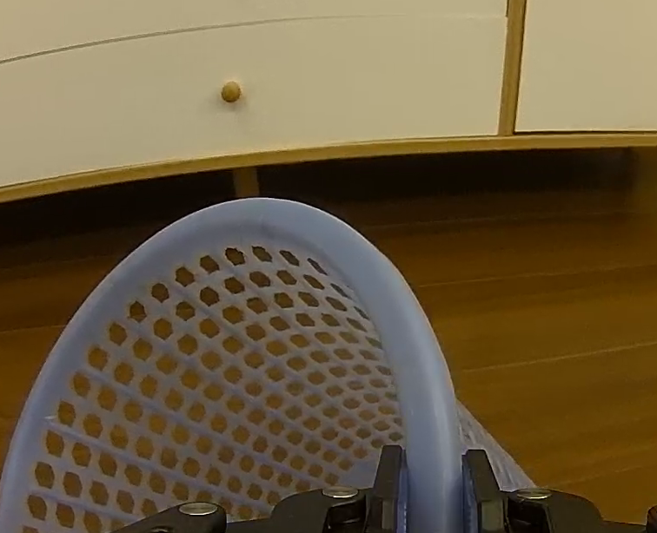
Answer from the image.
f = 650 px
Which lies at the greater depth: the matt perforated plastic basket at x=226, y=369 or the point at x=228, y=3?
The point at x=228, y=3 is further away.
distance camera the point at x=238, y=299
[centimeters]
Estimated at 20.4 centimeters.
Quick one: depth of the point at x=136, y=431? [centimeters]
Roughly 22.3 centimeters from the viewpoint.
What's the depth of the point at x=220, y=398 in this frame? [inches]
Roughly 8.8 inches from the viewpoint.
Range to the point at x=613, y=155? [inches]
It's roughly 38.3 inches from the lens.
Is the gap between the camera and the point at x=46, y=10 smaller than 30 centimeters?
No
